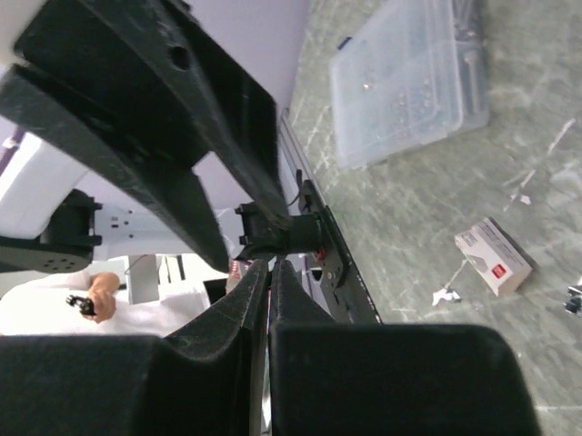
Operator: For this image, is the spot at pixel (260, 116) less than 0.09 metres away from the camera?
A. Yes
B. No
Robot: B. No
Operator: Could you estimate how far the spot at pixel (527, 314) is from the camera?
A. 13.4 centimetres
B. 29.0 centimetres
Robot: B. 29.0 centimetres
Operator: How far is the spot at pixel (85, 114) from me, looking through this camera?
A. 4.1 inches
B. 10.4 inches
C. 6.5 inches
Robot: C. 6.5 inches
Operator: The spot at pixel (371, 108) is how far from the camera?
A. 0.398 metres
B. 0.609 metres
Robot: A. 0.398 metres
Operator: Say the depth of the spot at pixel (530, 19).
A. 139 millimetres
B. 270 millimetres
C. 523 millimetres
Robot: B. 270 millimetres
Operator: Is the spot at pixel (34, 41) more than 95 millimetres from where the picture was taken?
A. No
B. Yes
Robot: B. Yes
